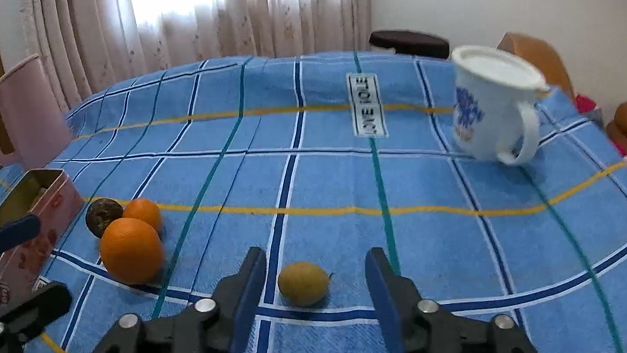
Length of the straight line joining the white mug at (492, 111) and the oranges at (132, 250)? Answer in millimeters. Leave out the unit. 295
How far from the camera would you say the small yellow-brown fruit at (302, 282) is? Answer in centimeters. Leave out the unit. 13.5
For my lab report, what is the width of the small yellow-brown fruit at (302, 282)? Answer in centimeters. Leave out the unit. 2.8
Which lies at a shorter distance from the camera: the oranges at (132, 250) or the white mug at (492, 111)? oranges
